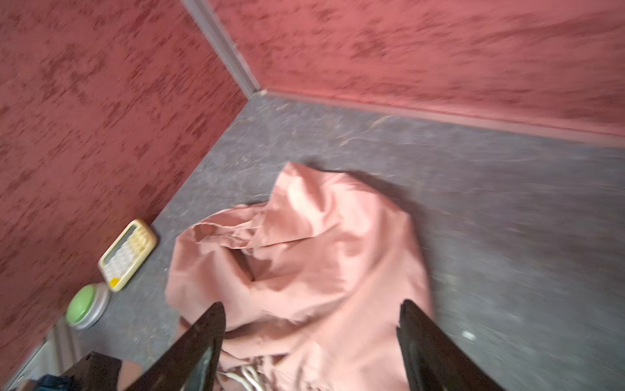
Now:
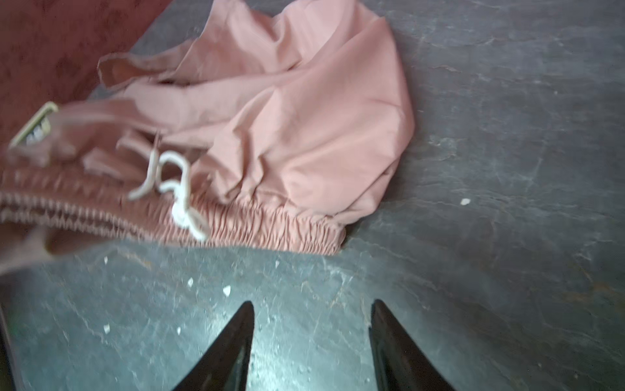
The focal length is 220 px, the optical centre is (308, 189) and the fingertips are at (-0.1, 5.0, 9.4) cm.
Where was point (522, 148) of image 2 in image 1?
[507, 288]
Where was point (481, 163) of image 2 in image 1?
[477, 300]
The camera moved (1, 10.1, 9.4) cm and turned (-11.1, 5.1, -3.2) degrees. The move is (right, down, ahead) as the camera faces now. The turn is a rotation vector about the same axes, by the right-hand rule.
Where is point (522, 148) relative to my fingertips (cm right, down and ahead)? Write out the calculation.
Same point in image 1: (507, 288)
Lens distortion: small, but non-square pixels can throw off triangulation
Depth by eye ≈ 19.5 cm
Right of the camera ≈ 19.1 cm
Down from the camera ≈ -3.4 cm
From the fingertips = (right, down, depth) − fingertips = (19.1, -3.4, 19.5) − (-0.1, 5.0, 9.4) = (19.2, -8.4, 10.1) cm
Between the fingers? no
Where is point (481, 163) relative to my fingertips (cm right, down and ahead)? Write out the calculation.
Same point in image 1: (477, 300)
Lens distortion: small, but non-square pixels can throw off triangulation
Depth by eye ≈ 20.0 cm
Right of the camera ≈ 15.8 cm
Down from the camera ≈ -2.2 cm
From the fingertips = (right, down, depth) − fingertips = (15.8, -2.2, 20.0) − (-0.1, 5.0, 9.4) = (15.9, -7.2, 10.6) cm
Between the fingers? no
